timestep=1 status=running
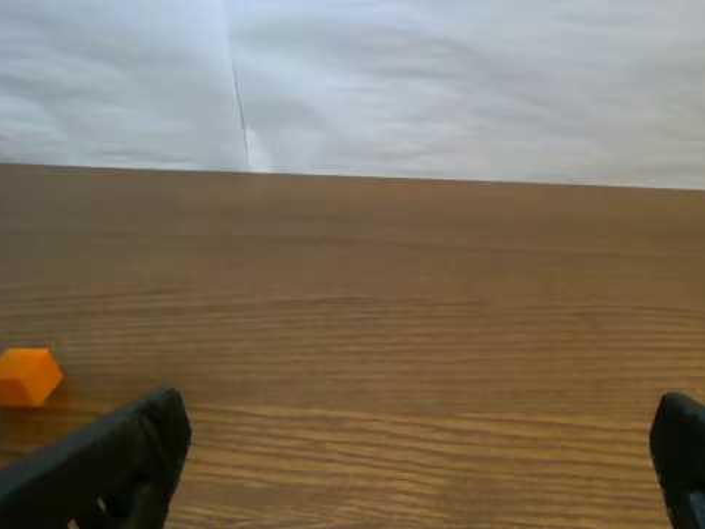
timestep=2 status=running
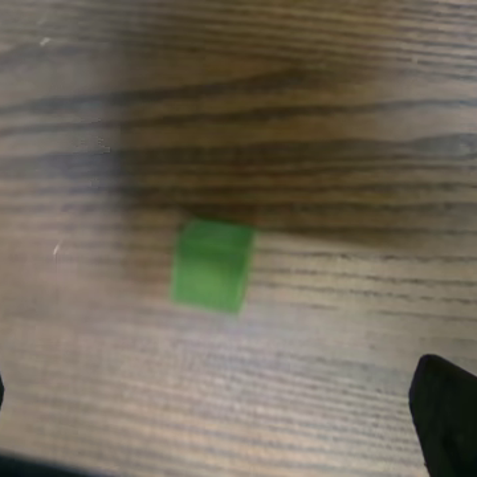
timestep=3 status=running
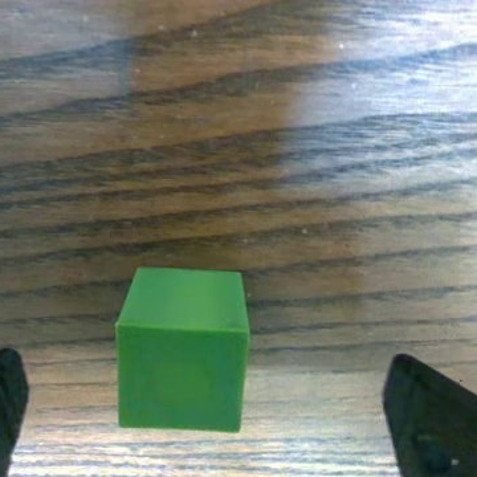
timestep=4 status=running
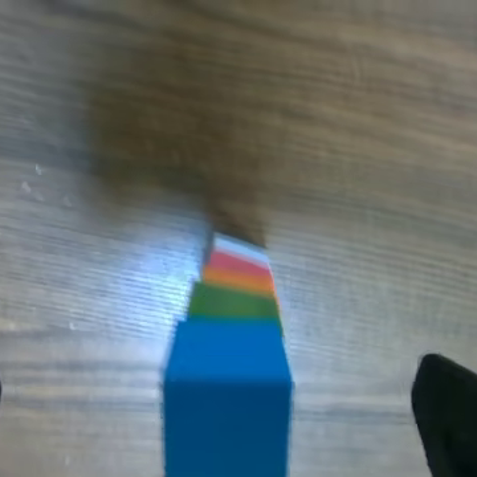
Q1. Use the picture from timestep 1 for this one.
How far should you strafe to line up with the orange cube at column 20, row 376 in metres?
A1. Around 0.252 m to the left.

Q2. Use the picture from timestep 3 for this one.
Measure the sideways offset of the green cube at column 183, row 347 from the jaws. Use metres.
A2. Around 0.004 m to the left.

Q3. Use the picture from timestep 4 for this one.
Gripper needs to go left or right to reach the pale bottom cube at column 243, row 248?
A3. Easy: right.

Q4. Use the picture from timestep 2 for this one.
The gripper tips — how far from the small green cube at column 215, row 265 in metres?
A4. I estimate 0.057 m.

